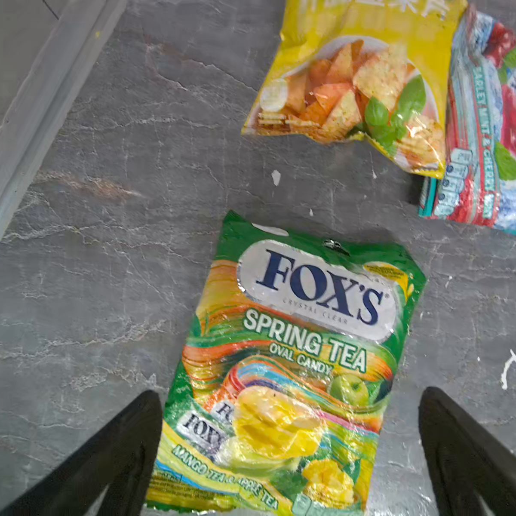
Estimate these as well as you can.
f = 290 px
is the yellow packet at (356, 79) on the gripper's right side Answer: yes
Advance the TCP 5.4 centimeters along its approach direction: would it remain short of the yellow packet at (356, 79)? Answer: yes
Please report the up or down distance, in the wrist camera image, between the gripper's pointing line and the yellow packet at (356, 79). [centimeters] Answer: up by 9.3 centimeters
